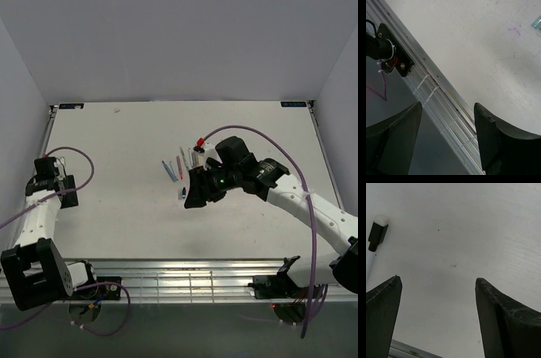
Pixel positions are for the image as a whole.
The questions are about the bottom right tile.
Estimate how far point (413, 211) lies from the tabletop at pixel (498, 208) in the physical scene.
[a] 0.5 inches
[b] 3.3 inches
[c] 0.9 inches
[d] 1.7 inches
b
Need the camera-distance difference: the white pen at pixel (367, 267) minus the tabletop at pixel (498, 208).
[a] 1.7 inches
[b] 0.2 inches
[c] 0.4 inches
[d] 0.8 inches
a
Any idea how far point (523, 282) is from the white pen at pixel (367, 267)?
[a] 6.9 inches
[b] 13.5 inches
a
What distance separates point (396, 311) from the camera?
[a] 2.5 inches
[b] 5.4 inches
b
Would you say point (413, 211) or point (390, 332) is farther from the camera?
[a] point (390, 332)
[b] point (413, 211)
b
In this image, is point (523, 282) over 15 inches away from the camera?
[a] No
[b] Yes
a
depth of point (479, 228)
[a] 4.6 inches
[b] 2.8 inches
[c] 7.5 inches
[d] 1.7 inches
c
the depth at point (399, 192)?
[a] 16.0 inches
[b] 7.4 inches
b
